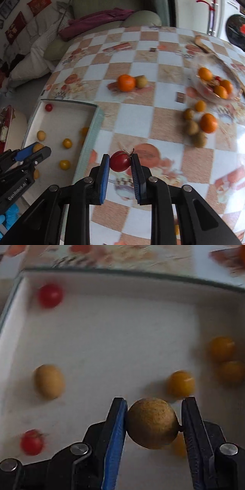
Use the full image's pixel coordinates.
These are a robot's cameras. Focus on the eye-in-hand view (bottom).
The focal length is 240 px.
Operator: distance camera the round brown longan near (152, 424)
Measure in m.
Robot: about 0.10 m
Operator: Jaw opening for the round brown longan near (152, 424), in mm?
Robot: about 24 mm
